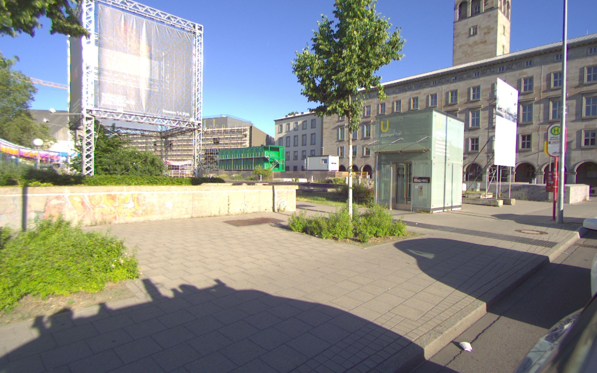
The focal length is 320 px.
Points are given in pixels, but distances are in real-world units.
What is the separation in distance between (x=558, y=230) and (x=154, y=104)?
1601cm

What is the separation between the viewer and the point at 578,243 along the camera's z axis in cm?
812

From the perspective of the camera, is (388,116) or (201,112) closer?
(388,116)

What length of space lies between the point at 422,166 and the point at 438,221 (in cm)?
389

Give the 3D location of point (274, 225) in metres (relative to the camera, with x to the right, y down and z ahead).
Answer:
(-0.64, 1.00, 8.53)

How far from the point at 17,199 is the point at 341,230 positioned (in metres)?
7.04

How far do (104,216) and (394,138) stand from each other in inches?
463

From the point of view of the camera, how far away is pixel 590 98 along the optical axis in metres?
43.2

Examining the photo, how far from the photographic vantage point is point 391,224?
8.11 m

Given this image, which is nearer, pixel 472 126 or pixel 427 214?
pixel 427 214

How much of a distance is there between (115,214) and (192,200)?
206cm

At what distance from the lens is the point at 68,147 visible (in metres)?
16.6

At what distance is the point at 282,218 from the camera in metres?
9.56

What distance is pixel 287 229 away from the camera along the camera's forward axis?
317 inches

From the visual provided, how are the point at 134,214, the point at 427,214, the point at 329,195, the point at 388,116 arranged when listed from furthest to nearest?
the point at 329,195 → the point at 388,116 → the point at 427,214 → the point at 134,214

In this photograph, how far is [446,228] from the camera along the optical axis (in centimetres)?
891

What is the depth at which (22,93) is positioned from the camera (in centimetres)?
5768

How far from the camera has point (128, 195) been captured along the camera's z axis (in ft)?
27.0

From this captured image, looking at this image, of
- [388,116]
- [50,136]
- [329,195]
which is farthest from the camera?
[50,136]

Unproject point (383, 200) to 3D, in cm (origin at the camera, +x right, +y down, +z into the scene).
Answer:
(399, 62, 1509)

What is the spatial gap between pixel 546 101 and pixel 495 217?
45997 millimetres

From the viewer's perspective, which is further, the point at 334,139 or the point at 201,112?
the point at 334,139

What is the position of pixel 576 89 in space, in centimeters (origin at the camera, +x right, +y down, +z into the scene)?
(3793, -1271, 4404)
